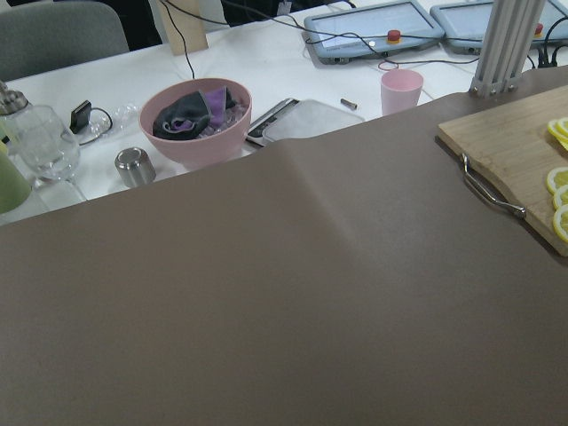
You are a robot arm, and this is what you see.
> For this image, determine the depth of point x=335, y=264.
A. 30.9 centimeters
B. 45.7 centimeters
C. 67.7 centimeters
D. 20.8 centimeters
B
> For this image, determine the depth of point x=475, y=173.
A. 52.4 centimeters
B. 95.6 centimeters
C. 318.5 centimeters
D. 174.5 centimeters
A
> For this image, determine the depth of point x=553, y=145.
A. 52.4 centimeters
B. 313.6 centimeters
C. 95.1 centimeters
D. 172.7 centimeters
A
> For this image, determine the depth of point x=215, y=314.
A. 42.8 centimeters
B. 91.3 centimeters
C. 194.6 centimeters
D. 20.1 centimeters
A
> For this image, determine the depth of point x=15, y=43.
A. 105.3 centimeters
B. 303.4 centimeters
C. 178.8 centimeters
A
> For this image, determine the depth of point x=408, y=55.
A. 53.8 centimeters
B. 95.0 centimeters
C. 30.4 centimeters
B
